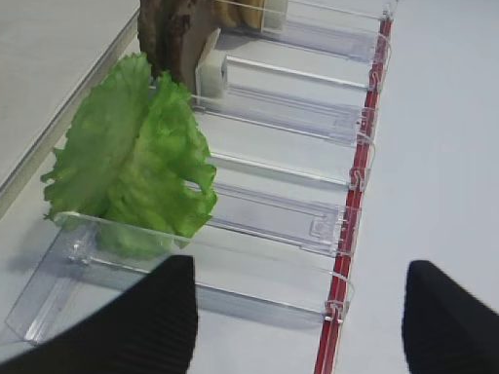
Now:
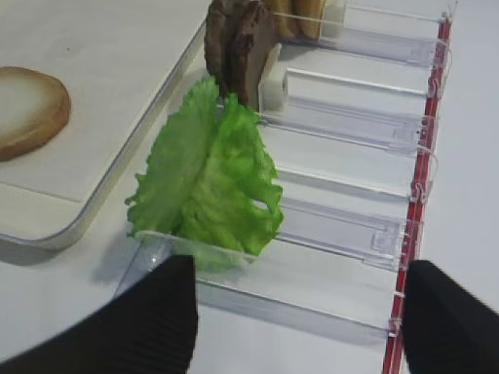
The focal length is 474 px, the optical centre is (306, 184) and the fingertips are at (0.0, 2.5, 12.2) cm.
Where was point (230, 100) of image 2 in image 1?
[162, 78]
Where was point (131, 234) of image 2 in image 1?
[48, 216]
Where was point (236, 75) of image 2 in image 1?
[171, 56]
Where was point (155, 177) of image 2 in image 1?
[76, 153]
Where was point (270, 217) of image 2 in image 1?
[203, 199]
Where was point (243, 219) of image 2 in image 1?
[174, 201]
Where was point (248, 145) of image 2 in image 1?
[179, 123]
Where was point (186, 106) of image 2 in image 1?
[112, 79]
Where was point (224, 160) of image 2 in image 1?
[154, 139]
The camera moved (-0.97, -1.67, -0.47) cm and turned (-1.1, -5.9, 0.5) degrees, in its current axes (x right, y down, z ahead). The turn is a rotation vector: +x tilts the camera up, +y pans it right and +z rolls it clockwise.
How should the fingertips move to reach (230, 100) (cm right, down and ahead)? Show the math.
Same point in image 1: (162, 78)
Lens distortion: small
Without the rotation = (162, 78) rotated by (1.1, 5.9, -0.5) degrees = (212, 72)
Shift in y = 72 - 100 = -28 px
Pixels from centre = 72 - 184 = -112 px
Depth = (focal length * move down - pixels from centre * move ahead) / shift = (474 * (-1.67) - (-112) * (-0.47)) / (-28) = (-791.58 - 52.64) / (-28) = -844.22 / (-28) = 30.2 cm
Right of the camera = (x - centre x) * depth / focal length = (230 - 306) * 30.2 / 474 = -4.8 cm
Down from the camera = (y - centre y) * depth / focal length = (100 - 184) * 30.2 / 474 = -5.4 cm
From the fingertips = (right, down, depth) - fingertips = (-4.8, -5.4, 30.2) - (0.0, 2.5, 12.2) = (-4.8, -7.9, 18.0) cm
Between the fingers? no
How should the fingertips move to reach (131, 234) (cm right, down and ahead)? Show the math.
Same point in image 1: (48, 216)
Lens distortion: small
Without the rotation = (48, 216) rotated by (1.1, 5.9, -0.5) degrees = (109, 207)
Shift in y = 207 - 234 = -27 px
Pixels from centre = 207 - 184 = 23 px
Depth = (focal length * move down - pixels from centre * move ahead) / shift = (474 * (-1.67) - 23 * (-0.47)) / (-27) = (-791.58 - (-10.81)) / (-27) = -780.77 / (-27) = 28.9 cm
Right of the camera = (x - centre x) * depth / focal length = (131 - 306) * 28.9 / 474 = -10.7 cm
Down from the camera = (y - centre y) * depth / focal length = (234 - 184) * 28.9 / 474 = 3.0 cm
From the fingertips = (right, down, depth) - fingertips = (-10.7, 3.0, 28.9) - (0.0, 2.5, 12.2) = (-10.7, 0.5, 16.7) cm
Between the fingers? no
